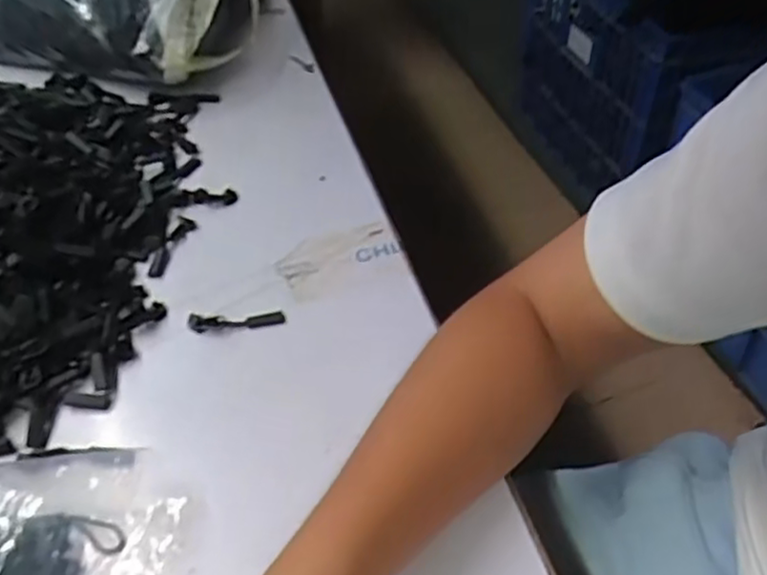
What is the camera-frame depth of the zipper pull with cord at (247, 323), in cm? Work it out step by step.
Edge pixels: (187, 323), (286, 320)
Real span parallel to the image plane: about 6.5 cm
Span in the image = sqrt((286 - 187)^2 + (323 - 320)^2) = 99 px
Focal length: about 690 px
Depth = focal length * real span / span in the image = 690 * 6.5 / 99 = 45.3 cm
